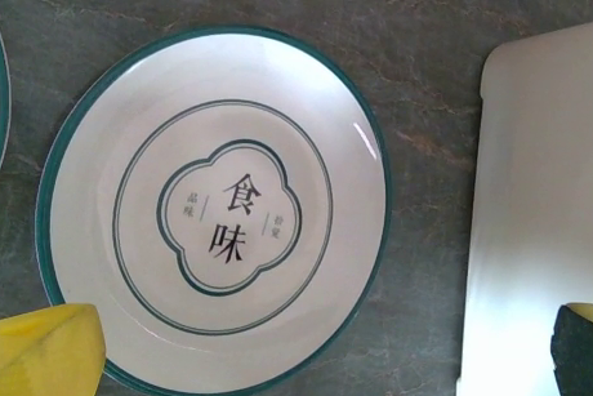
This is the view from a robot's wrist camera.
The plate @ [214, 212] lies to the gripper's left.
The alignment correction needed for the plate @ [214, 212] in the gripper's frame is 5.4 cm left and 6.7 cm down.
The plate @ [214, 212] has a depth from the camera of 24.9 cm.
